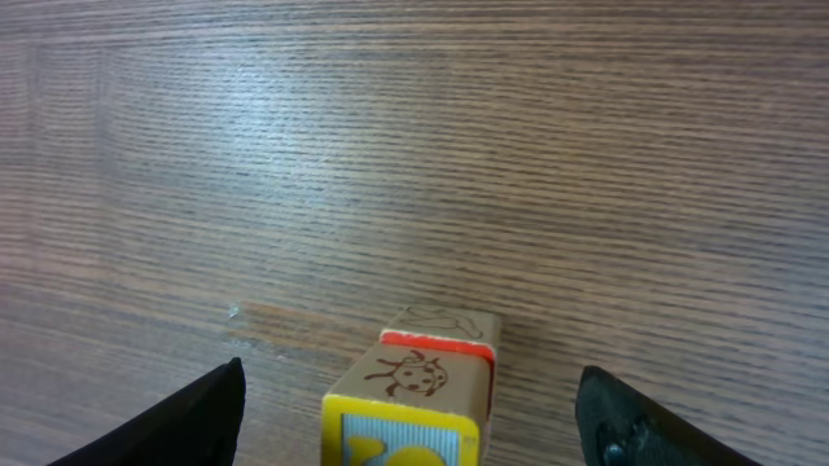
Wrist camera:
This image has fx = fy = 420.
The bird cube @ (407, 401) is located 1.8 cm from the end effector's fingertips.
In the left-right direction, the ladybug drawing @ (419, 376) is displaced from the claw by 0.2 cm to the right.
The ladybug drawing @ (419, 376) has a depth from the camera of 8.8 cm.
